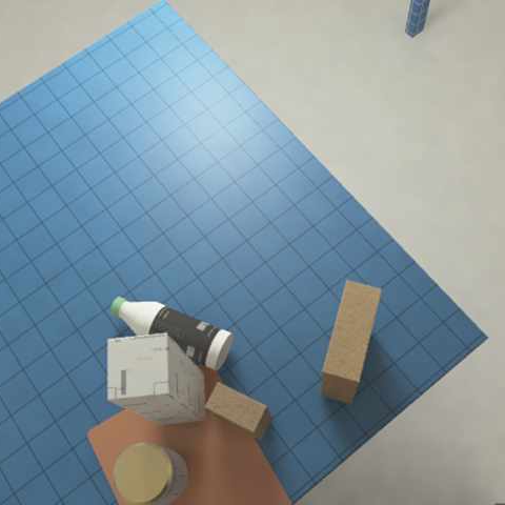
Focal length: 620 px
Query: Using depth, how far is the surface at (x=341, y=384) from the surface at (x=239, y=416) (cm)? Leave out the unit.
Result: 13.5
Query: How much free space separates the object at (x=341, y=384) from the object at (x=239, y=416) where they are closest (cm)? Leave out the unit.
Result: 7.6
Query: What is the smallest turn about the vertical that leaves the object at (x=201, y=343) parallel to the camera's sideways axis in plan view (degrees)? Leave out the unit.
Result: 24
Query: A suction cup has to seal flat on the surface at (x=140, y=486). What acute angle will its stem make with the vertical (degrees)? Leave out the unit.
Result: 0
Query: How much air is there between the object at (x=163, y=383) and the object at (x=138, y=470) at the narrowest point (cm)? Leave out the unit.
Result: 3.3
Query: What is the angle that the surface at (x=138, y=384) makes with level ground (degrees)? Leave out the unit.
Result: 0
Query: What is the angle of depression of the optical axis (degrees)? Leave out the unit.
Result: 68
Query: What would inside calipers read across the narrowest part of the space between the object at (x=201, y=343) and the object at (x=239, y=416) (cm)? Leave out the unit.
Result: 3.4
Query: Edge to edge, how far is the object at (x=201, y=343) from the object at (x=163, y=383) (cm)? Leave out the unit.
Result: 0.8
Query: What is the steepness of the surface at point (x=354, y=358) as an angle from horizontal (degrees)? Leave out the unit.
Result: 0
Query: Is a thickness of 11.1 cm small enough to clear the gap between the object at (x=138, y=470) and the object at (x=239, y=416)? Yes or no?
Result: No.
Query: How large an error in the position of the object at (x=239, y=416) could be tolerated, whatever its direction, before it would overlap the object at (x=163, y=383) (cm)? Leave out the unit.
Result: 1.6
